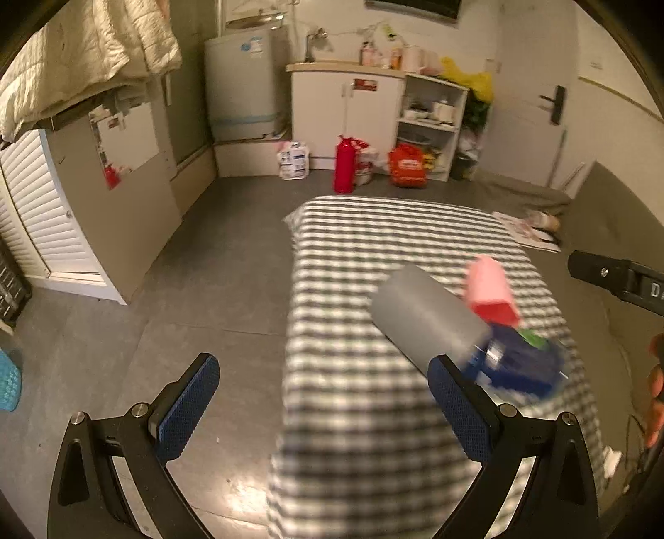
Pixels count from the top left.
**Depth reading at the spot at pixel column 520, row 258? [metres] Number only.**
0.34

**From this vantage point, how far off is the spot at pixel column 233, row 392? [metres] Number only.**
0.68

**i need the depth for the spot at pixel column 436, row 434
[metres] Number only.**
0.18

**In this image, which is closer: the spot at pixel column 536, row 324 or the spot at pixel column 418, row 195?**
spot at pixel column 536, row 324

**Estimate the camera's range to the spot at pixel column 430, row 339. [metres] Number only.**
0.18

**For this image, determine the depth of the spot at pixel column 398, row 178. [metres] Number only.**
1.54

